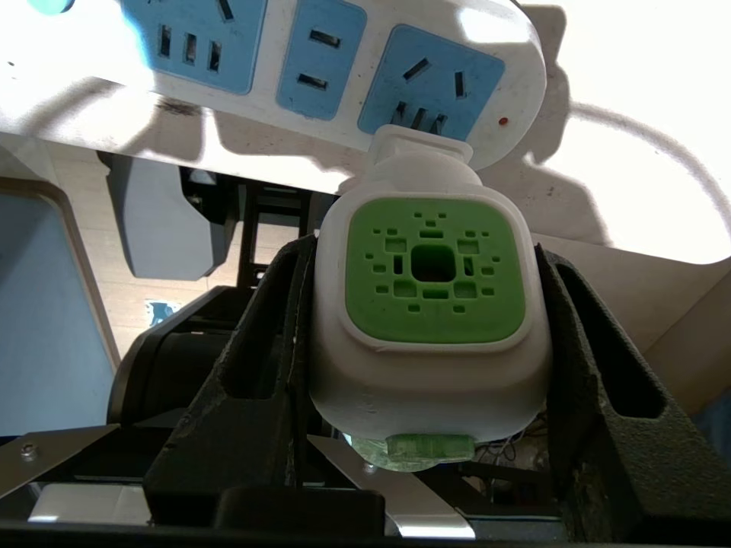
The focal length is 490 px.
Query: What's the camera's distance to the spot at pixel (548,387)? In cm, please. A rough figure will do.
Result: 9 cm
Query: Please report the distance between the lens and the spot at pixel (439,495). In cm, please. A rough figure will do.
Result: 33 cm
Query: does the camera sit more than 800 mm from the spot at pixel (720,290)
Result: Yes
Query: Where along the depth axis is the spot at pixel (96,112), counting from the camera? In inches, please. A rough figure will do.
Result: 7 in
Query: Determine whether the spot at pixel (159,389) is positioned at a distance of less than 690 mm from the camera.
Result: Yes
